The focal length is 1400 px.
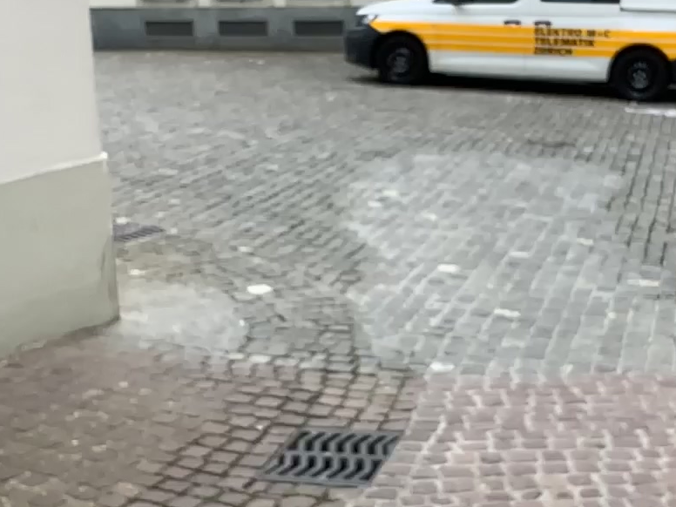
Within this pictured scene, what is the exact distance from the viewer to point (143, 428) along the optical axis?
16.5 feet

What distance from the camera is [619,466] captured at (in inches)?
182

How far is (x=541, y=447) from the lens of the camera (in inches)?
191

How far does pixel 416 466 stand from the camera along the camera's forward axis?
4.65 m
